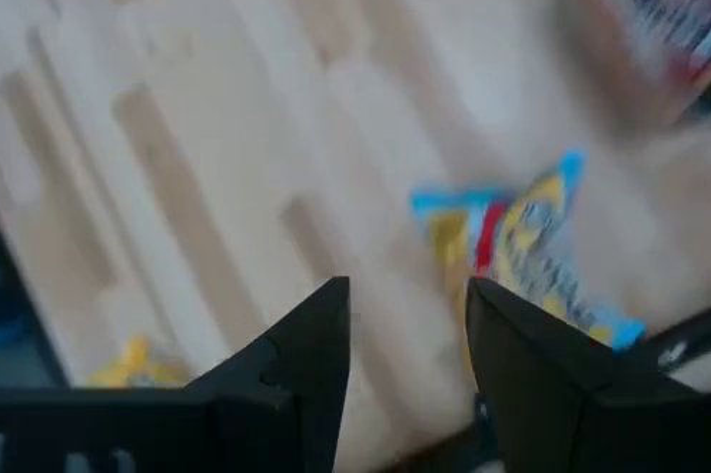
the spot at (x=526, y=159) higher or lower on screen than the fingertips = higher
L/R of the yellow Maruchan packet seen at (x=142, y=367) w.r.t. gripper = left
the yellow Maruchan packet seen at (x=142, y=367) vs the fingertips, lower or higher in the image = lower
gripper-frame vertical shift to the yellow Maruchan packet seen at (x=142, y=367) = 7.4 inches down
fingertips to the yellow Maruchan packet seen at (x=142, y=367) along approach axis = 8.3 inches
